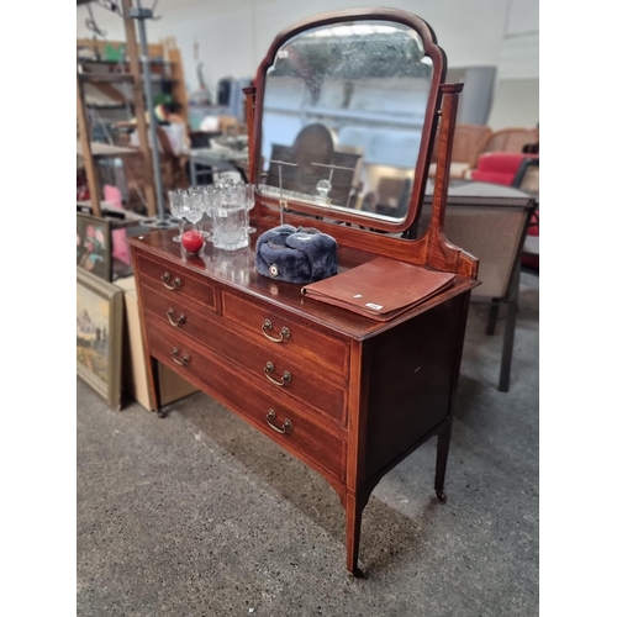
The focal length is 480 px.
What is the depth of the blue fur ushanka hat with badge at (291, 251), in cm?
135.3
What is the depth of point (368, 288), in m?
1.25
